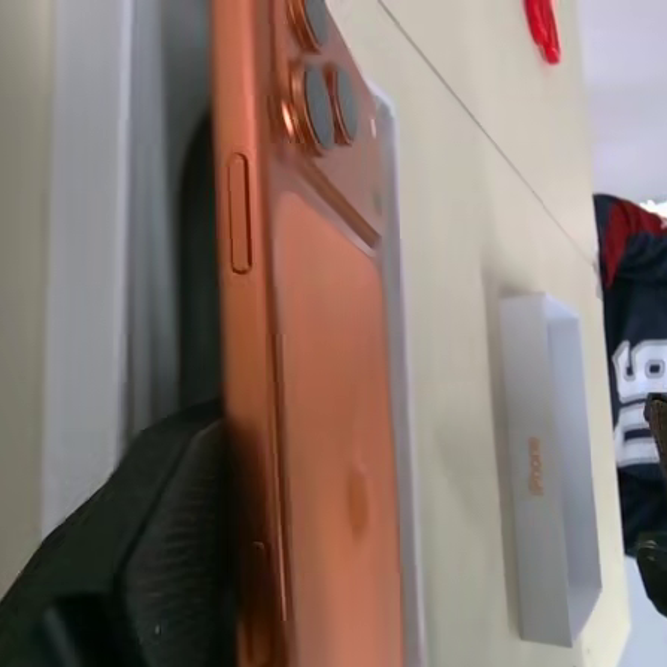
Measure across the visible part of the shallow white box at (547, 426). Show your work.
True span: about 18.4 cm
Endpoints: (538, 294), (563, 645)
Apparent span = sqrt((563 - 538)^2 + (645 - 294)^2) = 352 px
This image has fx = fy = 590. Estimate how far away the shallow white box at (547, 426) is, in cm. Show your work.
Depth = focal length * true span / apparent span = 590 * 18.4 / 352 = 30.8 cm
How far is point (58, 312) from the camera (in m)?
0.098
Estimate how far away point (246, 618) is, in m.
0.077
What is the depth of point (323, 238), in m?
0.105
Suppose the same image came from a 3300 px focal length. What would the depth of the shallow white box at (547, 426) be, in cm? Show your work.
Depth = focal length * true span / apparent span = 3300 * 18.4 / 352 = 172.5 cm
